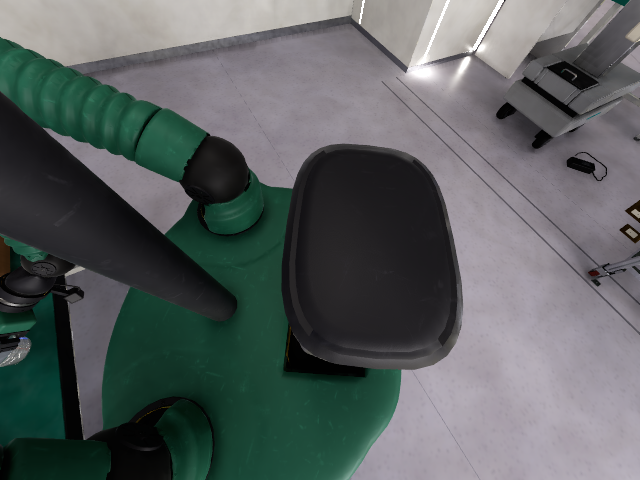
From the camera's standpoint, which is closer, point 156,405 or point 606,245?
point 156,405

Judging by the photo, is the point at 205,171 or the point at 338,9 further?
the point at 338,9

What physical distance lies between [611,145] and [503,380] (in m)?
2.732

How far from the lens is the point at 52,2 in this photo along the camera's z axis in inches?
72.47

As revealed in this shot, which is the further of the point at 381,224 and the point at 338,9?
the point at 338,9

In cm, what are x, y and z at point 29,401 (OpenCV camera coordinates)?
(-62.0, 34.5, 50.2)

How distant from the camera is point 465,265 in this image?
1.641 m

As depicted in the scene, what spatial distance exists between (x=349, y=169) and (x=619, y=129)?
4043 millimetres

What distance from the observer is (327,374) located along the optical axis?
14.57 inches

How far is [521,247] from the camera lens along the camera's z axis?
1739mm

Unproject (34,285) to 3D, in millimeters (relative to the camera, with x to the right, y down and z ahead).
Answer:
(-516, 82, 425)

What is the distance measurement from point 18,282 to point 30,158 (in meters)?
0.532

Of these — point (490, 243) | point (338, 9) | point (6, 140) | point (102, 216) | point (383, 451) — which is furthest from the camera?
point (338, 9)

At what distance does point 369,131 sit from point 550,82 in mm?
1454

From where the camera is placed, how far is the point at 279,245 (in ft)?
1.498

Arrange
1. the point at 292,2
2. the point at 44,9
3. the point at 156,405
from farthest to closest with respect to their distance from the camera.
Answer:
the point at 292,2 > the point at 44,9 > the point at 156,405

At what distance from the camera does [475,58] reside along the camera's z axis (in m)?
2.893

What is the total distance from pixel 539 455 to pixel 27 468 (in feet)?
6.315

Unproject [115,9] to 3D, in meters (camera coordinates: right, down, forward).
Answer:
(-1.758, -1.981, 2.022)

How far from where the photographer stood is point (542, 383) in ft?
4.419

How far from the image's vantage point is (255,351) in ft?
1.224

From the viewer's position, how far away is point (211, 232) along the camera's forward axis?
1.493ft

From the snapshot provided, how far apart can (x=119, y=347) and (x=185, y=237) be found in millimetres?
200
